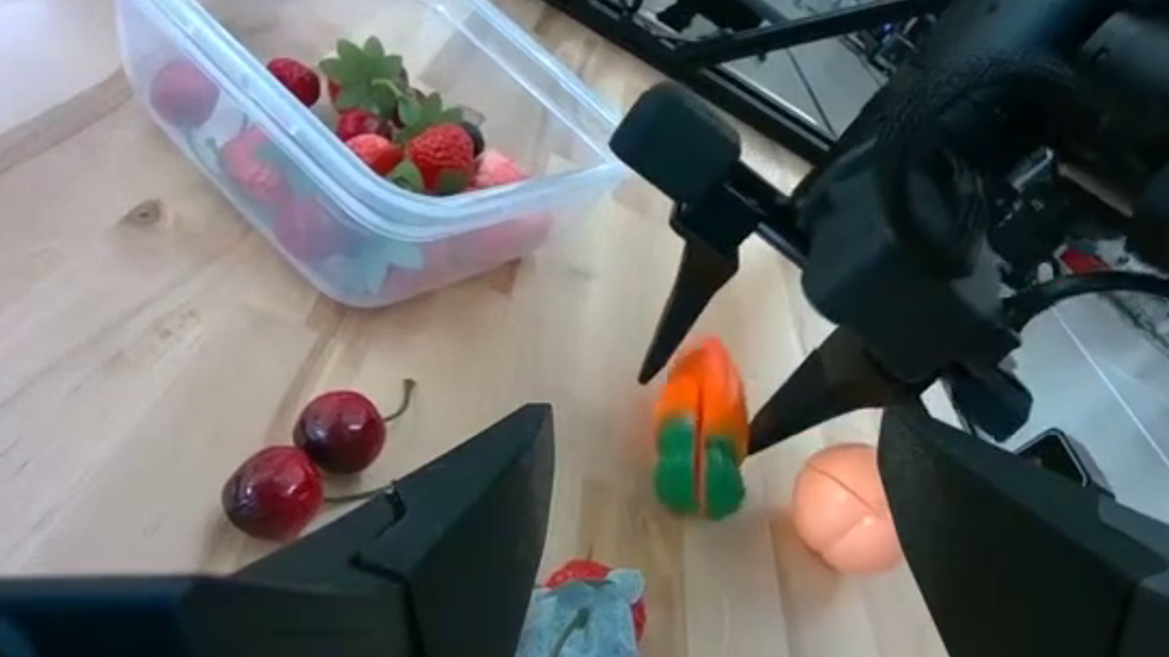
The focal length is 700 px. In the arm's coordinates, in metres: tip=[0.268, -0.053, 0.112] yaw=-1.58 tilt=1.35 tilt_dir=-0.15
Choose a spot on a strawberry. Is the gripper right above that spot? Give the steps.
Strawberry: pixel (588, 612)
Going straight down, the gripper lands: below the picture
Error right in the picture ≈ 0.032 m
Error up in the picture ≈ 0.035 m
Picture right, in the arm's axes = (cos(yaw), sin(yaw)) = (cos(-1.58), sin(-1.58)) = (-0.009, -1.000)
Picture up, in the arm's axes = (-sin(yaw), cos(yaw)) = (1.000, -0.009)
Move = error right × picture right + error up × picture up = 0.032 × (-0.009, -1.000) + 0.035 × (1.000, -0.009) = (0.035, -0.032) m
New position = tip + move = (0.268, -0.053) + (0.035, -0.032) = (0.303, -0.085) m
Distance to move = √(0.035² + (-0.032)²) = 0.047 m
Lined up (within 0.02 m)? 0.047 ≥ 0.02, so no
